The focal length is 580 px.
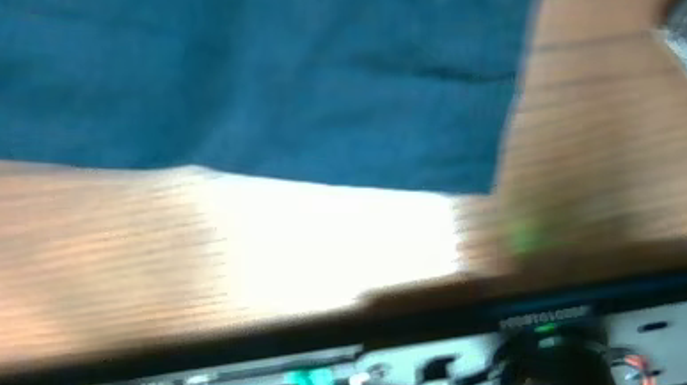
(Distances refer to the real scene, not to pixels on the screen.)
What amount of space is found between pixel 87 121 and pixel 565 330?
0.24 meters

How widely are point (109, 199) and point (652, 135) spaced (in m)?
0.25

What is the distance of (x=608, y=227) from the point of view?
0.897 feet

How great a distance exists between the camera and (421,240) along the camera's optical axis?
0.28m

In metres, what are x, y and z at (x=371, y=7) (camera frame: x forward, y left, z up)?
(0.221, -0.012, 0.070)

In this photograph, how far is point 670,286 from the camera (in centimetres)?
27.6

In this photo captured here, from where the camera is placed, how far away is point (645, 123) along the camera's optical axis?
0.790 ft

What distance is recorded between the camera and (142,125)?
0.831ft

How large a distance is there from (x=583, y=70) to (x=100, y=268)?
9.80 inches

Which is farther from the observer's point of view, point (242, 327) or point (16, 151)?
point (242, 327)

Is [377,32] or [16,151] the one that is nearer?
[377,32]

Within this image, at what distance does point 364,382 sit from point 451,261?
8.3 cm

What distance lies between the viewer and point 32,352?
0.34 m

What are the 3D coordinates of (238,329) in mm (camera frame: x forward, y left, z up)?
(326, 57, -76)

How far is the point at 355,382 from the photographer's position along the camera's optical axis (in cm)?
31.3

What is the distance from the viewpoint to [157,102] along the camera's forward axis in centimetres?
24.7

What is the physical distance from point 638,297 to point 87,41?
0.897ft

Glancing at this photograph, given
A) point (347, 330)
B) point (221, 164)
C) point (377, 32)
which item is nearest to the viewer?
point (377, 32)

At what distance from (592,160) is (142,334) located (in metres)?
0.26

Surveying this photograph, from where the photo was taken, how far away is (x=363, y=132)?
0.25 meters

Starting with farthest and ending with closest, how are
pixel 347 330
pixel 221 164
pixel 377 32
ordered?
pixel 347 330
pixel 221 164
pixel 377 32

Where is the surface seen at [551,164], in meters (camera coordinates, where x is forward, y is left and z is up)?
(0.255, -0.095, 0.013)

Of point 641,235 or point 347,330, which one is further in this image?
point 347,330
